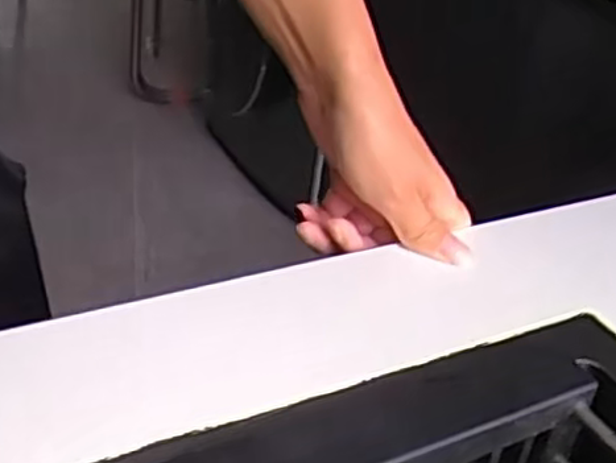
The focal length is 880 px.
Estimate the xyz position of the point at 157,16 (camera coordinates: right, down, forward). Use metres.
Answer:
(-0.406, -0.581, 2.376)

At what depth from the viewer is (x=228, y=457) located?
32.4 centimetres

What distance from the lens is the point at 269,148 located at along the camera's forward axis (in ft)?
6.712

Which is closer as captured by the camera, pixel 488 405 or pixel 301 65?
pixel 488 405

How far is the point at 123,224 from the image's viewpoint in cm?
272.9

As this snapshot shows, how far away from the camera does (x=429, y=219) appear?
44.8 cm

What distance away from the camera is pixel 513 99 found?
1.364m

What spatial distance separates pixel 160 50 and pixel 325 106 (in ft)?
6.757

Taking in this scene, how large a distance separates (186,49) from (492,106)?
1246 mm

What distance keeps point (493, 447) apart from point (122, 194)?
2.437 meters

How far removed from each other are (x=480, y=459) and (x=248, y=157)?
1.749 m

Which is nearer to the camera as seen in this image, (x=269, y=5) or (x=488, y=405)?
(x=488, y=405)

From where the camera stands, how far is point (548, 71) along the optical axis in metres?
1.327

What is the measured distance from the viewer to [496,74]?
137.6cm

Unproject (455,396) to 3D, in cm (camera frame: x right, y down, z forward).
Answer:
(6.3, 7.0, 36.9)

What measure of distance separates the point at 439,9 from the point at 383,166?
1046 mm

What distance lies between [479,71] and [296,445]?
3.782ft

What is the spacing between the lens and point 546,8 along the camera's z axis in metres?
1.332

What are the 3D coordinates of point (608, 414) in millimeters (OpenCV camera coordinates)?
(130, 79, 376)

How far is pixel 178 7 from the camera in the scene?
94.19 inches

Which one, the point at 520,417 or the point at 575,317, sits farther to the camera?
the point at 575,317
